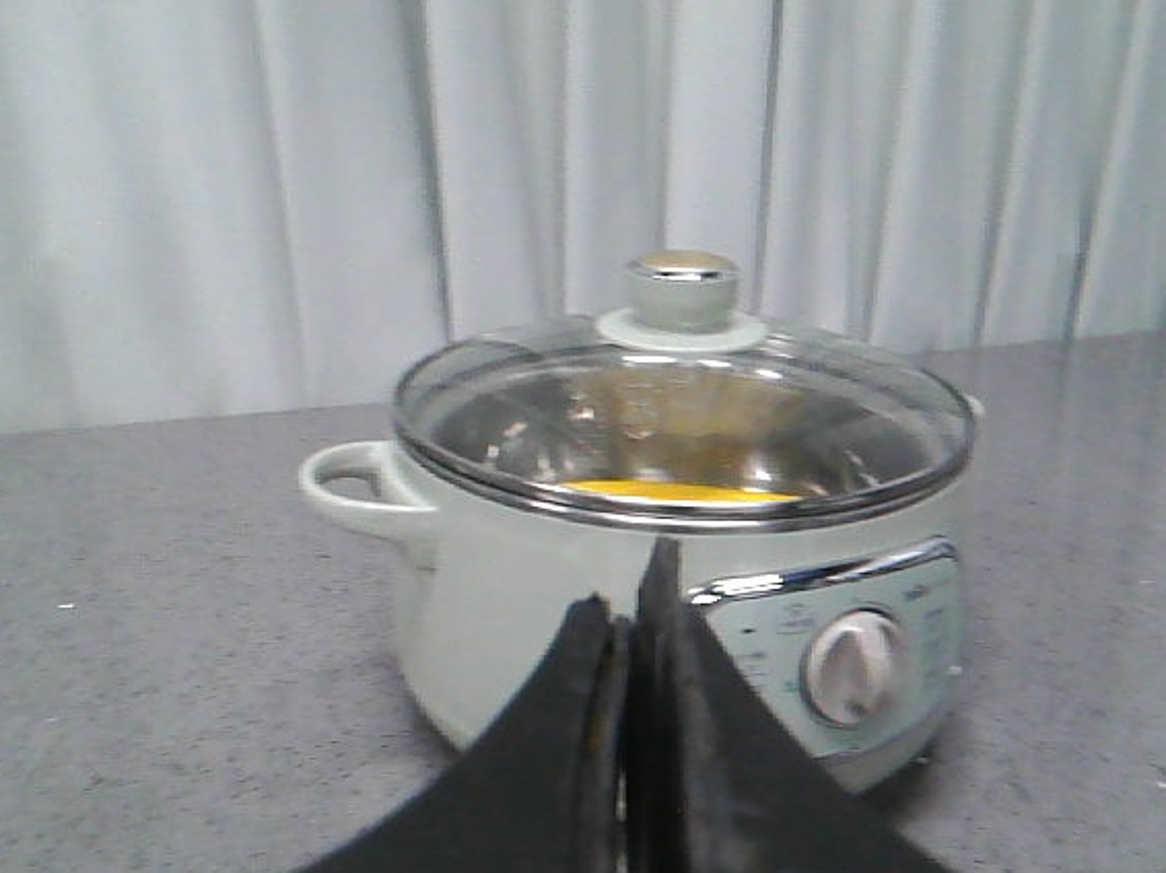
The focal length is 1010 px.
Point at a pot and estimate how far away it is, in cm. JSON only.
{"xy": [853, 585], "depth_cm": 33.1}
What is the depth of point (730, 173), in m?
0.87
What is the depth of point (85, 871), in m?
0.35
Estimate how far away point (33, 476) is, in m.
0.67
